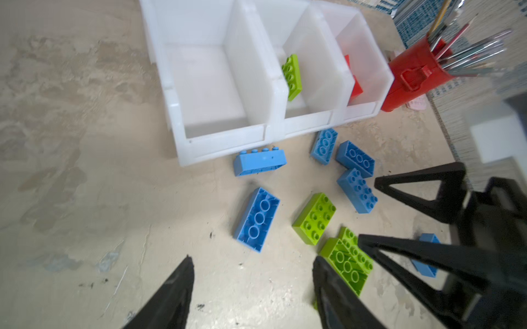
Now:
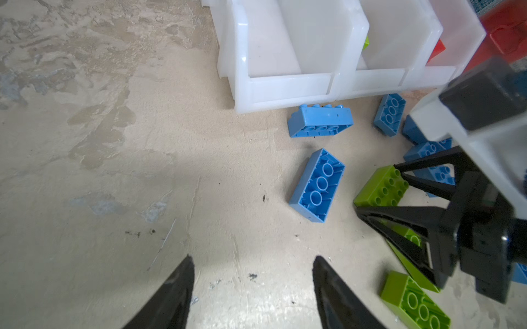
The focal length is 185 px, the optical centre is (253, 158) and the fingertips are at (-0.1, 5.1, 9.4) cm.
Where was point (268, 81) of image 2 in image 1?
[205, 139]
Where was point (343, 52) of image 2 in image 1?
[270, 109]
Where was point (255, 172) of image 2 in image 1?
[203, 212]
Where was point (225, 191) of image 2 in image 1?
[175, 234]
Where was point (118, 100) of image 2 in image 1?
[69, 162]
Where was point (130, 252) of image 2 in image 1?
[83, 303]
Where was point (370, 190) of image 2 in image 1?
[304, 216]
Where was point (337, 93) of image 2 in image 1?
[272, 138]
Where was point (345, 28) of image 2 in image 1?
[269, 93]
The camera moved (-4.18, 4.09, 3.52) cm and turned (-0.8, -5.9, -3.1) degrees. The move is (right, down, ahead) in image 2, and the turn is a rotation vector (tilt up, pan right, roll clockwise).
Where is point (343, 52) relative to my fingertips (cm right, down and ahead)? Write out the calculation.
Match in image 1: (270, 109)
Lens distortion: small
Corrected for the turn = (270, 109) rotated by (0.8, 5.9, 3.1) degrees = (292, 107)
Parallax in y = 107 - 52 = 55 px
Pixels from centre = 107 - 158 = -51 px
Depth = (focal length * move down - pixels from centre * move ahead) / parallax = (185 * 4.09 - (-51) * 3.52) / 55 = (756.65 - (-179.52)) / 55 = 936.17 / 55 = 17.0 cm
Right of the camera: about 8.3 cm
Down from the camera: about -9.2 cm
Offset = (right, down, depth) - fingertips = (8.3, -9.2, 17.0) - (-0.1, 5.1, 9.4) = (8.4, -14.3, 7.6) cm
Between the fingers? no
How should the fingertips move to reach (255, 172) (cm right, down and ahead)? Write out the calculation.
Match in image 1: (203, 212)
Lens distortion: small
Corrected for the turn = (203, 212) rotated by (0.8, 5.9, 3.1) degrees = (220, 206)
Parallax in x = 220 - 255 = -35 px
Pixels from centre = 220 - 253 = -33 px
Depth = (focal length * move right - pixels from centre * move ahead) / parallax = (185 * (-4.18) - (-33) * 3.52) / (-35) = (-773.3 - (-116.16)) / (-35) = -657.14 / (-35) = 18.8 cm
Right of the camera = (x - centre x) * depth / focal length = (255 - 253) * 18.8 / 185 = 0.2 cm
Down from the camera = (y - centre y) * depth / focal length = (172 - 158) * 18.8 / 185 = 1.4 cm
Offset = (right, down, depth) - fingertips = (0.2, 1.4, 18.8) - (-0.1, 5.1, 9.4) = (0.3, -3.7, 9.4) cm
Between the fingers? no
